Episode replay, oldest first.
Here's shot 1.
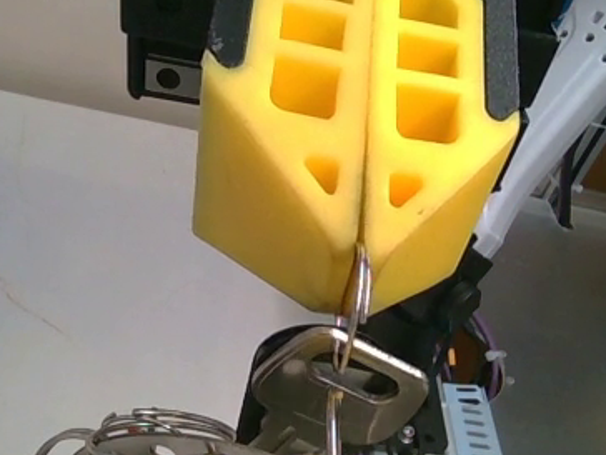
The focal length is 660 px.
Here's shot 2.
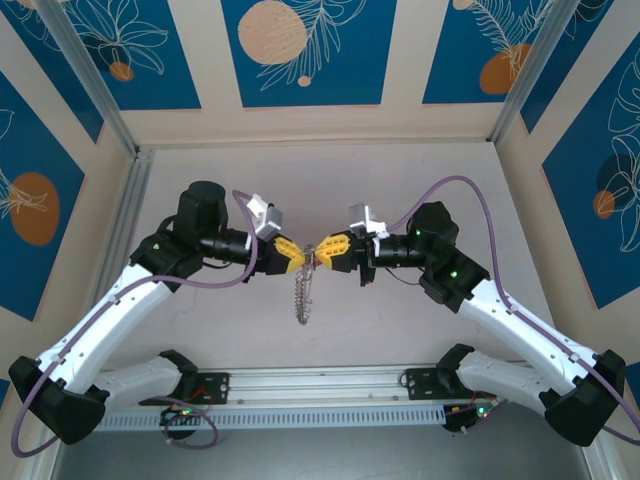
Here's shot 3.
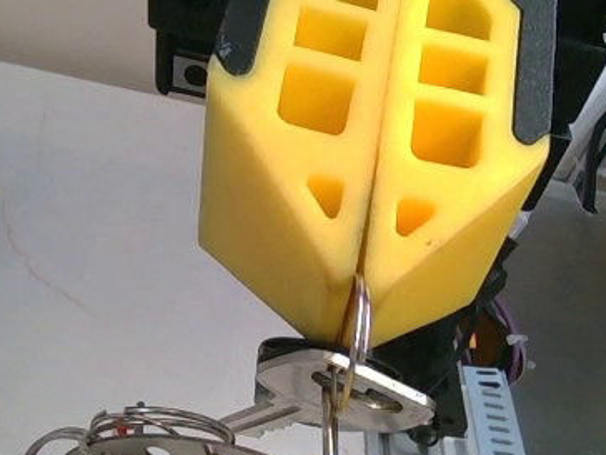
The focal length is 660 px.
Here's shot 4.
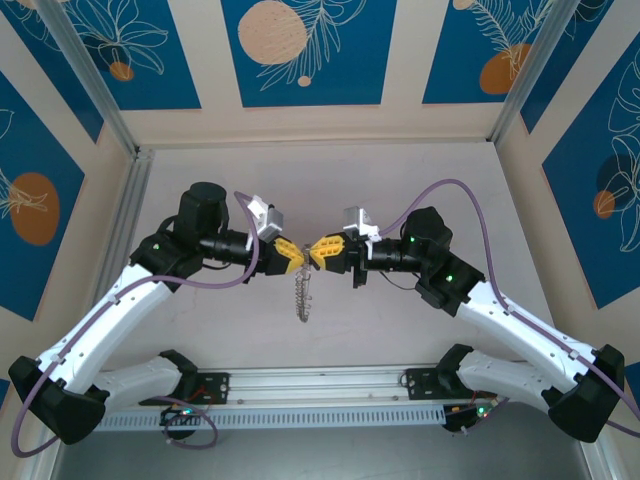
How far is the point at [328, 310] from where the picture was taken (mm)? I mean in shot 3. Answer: About 83 mm
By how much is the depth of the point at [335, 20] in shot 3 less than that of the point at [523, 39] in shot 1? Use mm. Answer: 54 mm
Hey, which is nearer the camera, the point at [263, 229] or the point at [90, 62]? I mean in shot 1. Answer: The point at [263, 229]
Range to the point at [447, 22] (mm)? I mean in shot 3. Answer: About 107 mm
